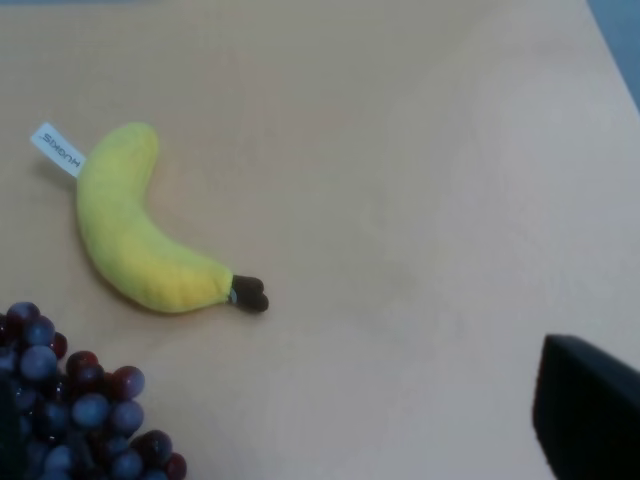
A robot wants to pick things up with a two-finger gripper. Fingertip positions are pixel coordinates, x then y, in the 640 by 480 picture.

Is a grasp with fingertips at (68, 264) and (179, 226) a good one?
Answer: Yes

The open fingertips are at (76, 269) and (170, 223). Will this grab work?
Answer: Yes

